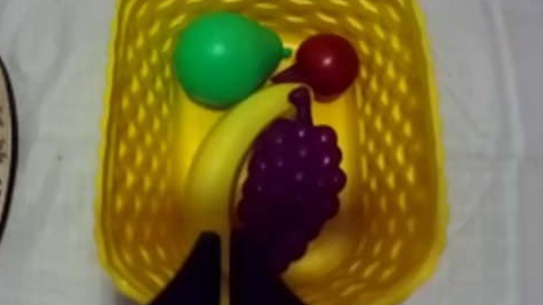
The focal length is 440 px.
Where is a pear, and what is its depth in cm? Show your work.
Position in the image: (223, 56)
Edge pixels: (185, 91), (259, 25)
Apparent size = sqrt((259 - 185)^2 + (91 - 25)^2) = 99 px
Actual size: about 6.8 cm
Depth = focal length * actual size / apparent size = 440 * 6.8 / 99 = 30.2 cm
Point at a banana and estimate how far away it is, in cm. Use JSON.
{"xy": [223, 153], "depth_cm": 29.0}
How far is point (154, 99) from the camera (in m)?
0.287
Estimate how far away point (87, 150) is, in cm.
32.8
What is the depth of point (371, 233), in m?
0.291
